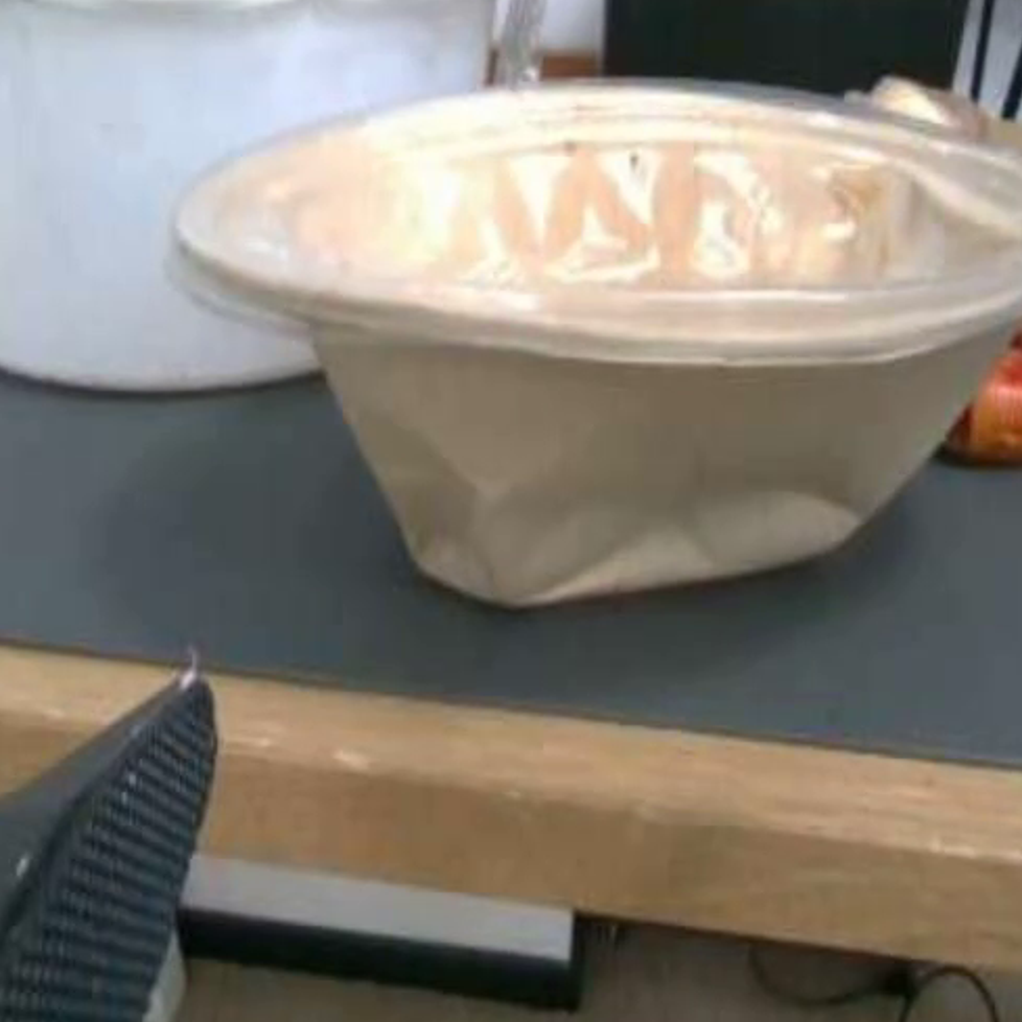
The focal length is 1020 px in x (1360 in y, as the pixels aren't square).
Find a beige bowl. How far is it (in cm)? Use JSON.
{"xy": [648, 343], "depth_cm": 16.3}
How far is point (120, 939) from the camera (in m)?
0.095
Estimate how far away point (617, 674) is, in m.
0.215
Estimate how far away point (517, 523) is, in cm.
20.7
